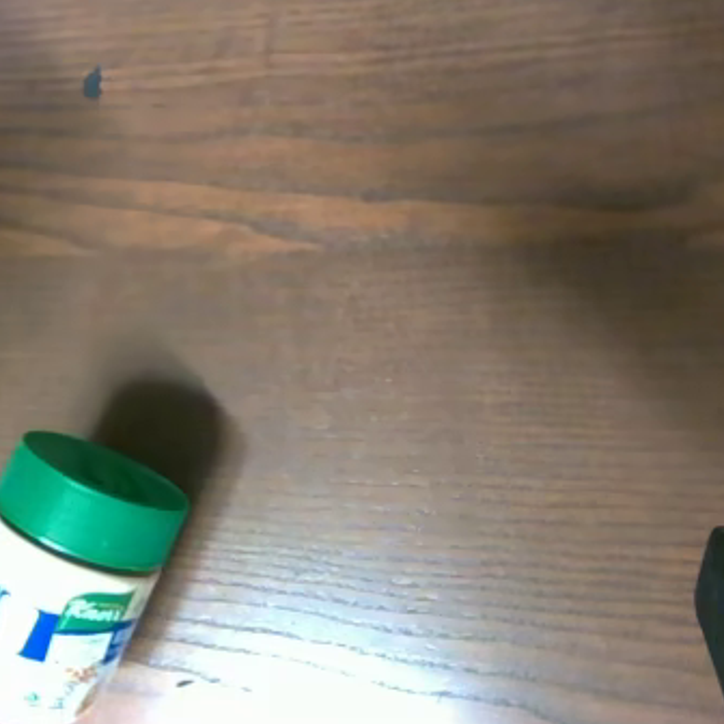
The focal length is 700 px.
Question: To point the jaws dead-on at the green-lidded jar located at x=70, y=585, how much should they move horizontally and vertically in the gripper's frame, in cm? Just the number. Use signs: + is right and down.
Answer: (-8.5, 9.3)

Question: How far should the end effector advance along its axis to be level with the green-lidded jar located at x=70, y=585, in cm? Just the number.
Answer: 10.0

